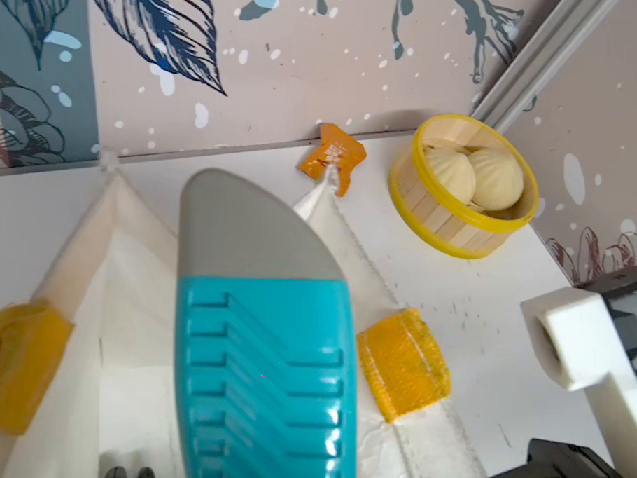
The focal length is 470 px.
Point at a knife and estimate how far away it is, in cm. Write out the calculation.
Location: (269, 422)
Endpoints: (180, 432), (356, 432)
Span in the image = 356 - 180 = 176 px
Real span: about 3.0 cm
Distance = focal length * real span / span in the image = 470 * 3.0 / 176 = 8.0 cm
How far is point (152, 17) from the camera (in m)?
0.434
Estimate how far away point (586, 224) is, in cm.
63.6
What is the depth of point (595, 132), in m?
0.606
